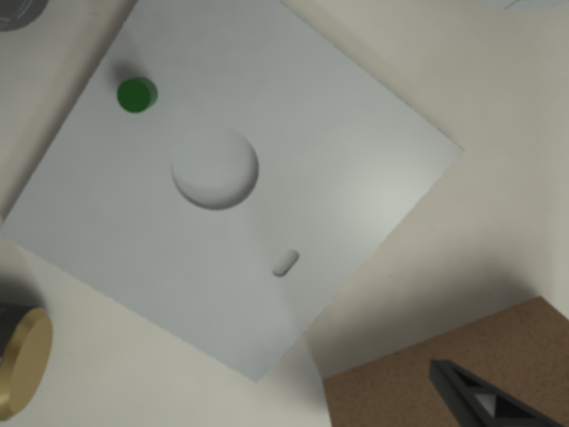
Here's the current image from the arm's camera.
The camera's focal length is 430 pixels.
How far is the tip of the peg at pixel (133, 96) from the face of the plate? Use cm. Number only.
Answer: 1.4
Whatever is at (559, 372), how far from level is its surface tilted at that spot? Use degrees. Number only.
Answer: 90
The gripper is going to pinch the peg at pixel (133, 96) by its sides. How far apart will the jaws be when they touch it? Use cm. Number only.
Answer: 1.4
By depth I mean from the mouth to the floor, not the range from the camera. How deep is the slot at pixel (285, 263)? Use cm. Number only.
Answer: 0.3
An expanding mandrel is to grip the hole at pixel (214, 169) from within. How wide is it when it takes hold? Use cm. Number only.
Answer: 4.2
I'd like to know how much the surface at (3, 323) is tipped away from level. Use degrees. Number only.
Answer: 77
